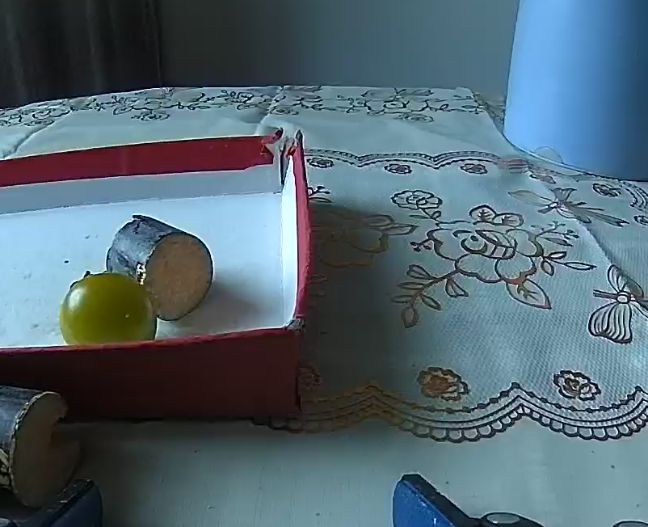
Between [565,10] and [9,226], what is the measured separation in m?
0.406

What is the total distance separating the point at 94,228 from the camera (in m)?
0.307

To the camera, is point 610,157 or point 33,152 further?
point 33,152

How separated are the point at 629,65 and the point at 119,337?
0.394 m

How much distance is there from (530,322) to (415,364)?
6.0 centimetres

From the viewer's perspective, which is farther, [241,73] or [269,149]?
[241,73]

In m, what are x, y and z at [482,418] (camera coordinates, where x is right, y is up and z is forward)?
(0.054, -0.050, 0.192)

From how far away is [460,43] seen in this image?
1061 millimetres

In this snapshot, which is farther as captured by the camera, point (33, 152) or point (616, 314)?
point (33, 152)

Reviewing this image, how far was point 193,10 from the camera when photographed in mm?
1226

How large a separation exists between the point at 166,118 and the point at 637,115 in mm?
392

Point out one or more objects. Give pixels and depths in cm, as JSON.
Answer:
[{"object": "blue kettle", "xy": [618, 27], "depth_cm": 38.1}, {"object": "counter", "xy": [254, 503], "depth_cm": 15.8}, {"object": "pale embroidered cloth", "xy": [537, 309], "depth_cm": 25.1}]

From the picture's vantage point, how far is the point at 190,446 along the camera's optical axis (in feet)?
0.576

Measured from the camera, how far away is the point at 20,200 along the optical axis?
0.326 metres

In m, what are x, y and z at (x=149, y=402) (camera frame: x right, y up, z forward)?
(-0.054, -0.042, 0.177)

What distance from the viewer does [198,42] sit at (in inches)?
49.38

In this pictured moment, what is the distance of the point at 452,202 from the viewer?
1.169 ft

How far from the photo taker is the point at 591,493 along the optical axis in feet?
0.527
